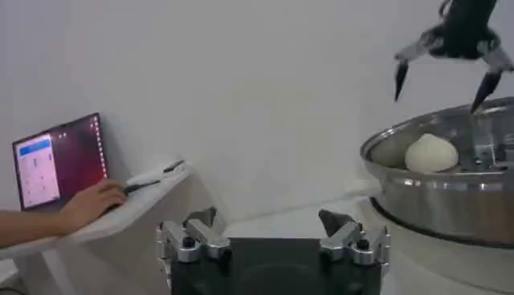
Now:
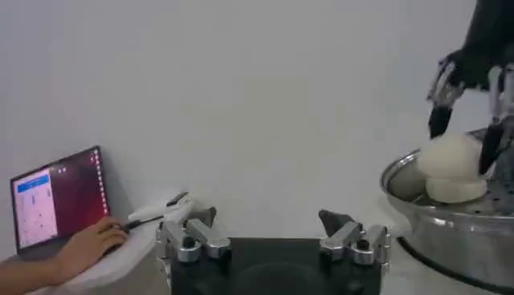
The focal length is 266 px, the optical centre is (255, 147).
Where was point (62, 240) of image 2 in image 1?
[64, 199]
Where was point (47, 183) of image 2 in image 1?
[48, 148]
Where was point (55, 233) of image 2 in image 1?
[57, 195]
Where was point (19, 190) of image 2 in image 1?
[21, 153]
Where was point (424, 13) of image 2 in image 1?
out of view
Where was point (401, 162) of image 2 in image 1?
[382, 135]
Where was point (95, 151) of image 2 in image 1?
[94, 118]
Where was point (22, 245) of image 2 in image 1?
[25, 205]
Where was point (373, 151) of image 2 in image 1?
[362, 127]
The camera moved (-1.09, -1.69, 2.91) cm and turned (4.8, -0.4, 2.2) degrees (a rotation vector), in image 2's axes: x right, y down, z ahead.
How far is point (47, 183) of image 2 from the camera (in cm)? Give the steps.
Match in image 1: (48, 148)
Lens distortion: small
Corrected for the turn = (48, 148) rotated by (-4.8, 0.4, -2.2) degrees = (51, 178)
Disparity in y = 178 - 183 = -5 px, too small to triangulate
Depth ≈ 84.2 cm
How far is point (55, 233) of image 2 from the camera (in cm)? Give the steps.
Match in image 1: (57, 195)
Lens distortion: small
Corrected for the turn = (57, 195) rotated by (-4.8, 0.4, -2.2) degrees = (58, 226)
Disparity in y = 226 - 233 = -7 px, too small to triangulate
Depth ≈ 80.9 cm
